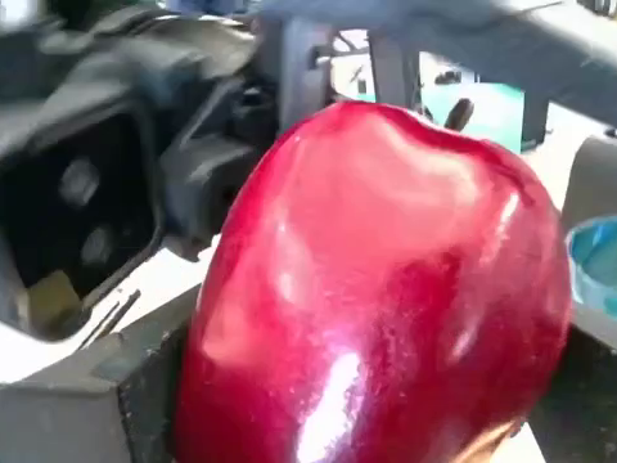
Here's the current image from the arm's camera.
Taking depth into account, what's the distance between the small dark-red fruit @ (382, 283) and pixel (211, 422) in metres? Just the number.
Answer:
0.037
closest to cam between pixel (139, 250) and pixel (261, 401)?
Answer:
pixel (261, 401)
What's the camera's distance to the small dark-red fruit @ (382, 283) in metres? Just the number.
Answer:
0.064
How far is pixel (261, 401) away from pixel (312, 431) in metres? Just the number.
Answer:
0.009
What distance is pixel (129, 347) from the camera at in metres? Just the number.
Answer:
0.067
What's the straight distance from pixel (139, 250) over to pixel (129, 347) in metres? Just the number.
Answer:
0.049
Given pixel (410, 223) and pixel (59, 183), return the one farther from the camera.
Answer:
pixel (59, 183)
